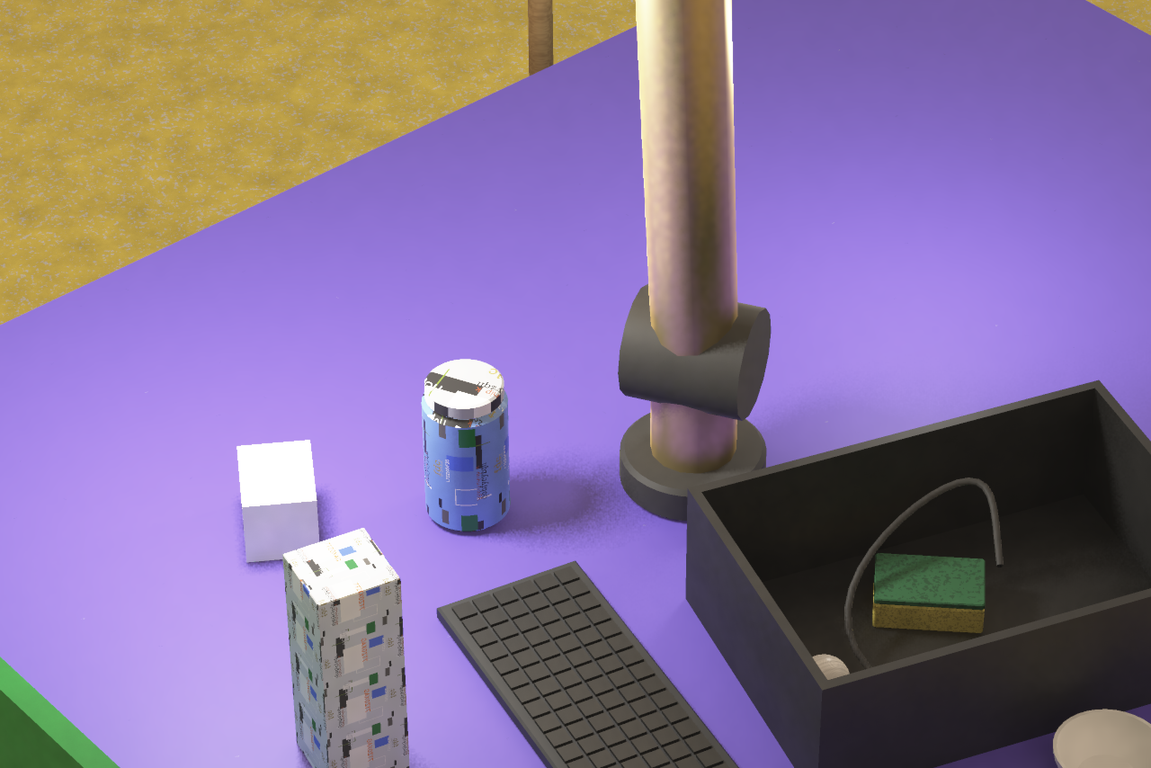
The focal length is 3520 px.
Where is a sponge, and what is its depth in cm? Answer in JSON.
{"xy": [929, 593], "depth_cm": 290.0}
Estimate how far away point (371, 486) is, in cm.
306.7
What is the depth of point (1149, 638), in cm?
279.7
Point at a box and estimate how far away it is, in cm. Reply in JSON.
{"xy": [347, 654], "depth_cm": 268.7}
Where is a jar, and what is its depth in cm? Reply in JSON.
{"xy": [466, 445], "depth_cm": 295.2}
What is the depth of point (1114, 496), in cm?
299.1
